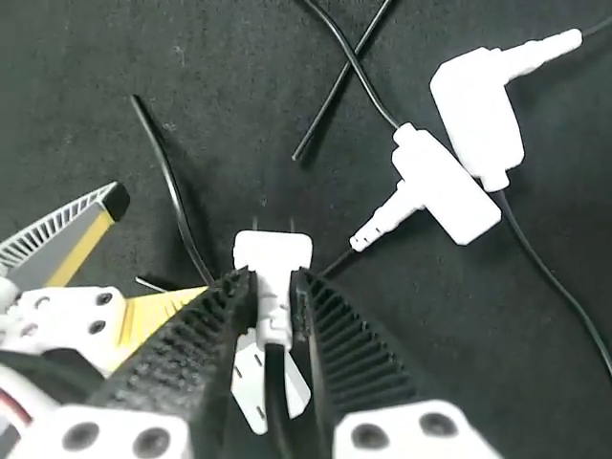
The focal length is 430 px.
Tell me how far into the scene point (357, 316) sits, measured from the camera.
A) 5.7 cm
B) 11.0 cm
B) 11.0 cm
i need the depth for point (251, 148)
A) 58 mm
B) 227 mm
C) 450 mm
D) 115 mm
B) 227 mm
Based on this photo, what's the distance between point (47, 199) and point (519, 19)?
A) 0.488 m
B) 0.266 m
B) 0.266 m
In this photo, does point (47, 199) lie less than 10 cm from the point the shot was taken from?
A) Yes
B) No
B) No
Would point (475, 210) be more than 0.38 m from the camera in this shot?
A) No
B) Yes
A) No
